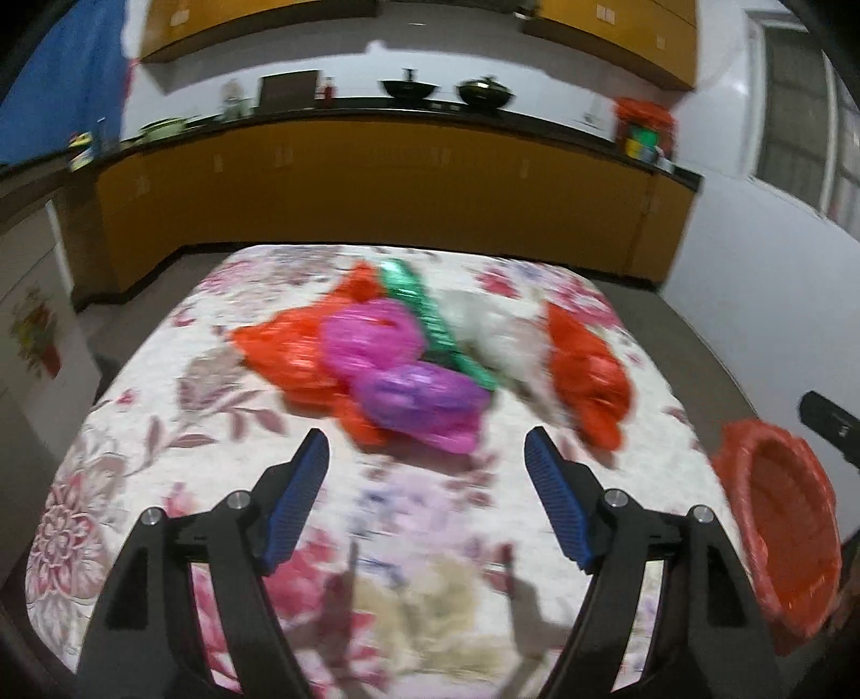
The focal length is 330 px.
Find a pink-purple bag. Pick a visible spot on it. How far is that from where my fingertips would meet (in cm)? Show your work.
Where the fingertips would meet: pixel (427, 437), depth ≈ 13.1 cm
Pink-purple bag: pixel (408, 377), depth ≈ 18.7 cm
Forward = object depth − fingertip depth = 18.7 − 13.1 = 5.6 cm
Right of the fingertips ≈ -1.1 cm
Down from the fingertips ≈ -2.0 cm
Total distance = √(forward² + right² + down²) = √(5.6² + (-1.1)² + (-2.0)²) = 6.0 cm
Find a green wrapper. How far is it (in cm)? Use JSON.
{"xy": [430, 318], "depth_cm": 24.6}
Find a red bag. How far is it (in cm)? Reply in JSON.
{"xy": [586, 366], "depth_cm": 21.1}
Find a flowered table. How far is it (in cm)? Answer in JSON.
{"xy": [419, 516], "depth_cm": 16.9}
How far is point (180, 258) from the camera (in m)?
1.540
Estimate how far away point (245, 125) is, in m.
1.166
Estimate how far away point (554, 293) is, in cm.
39.9
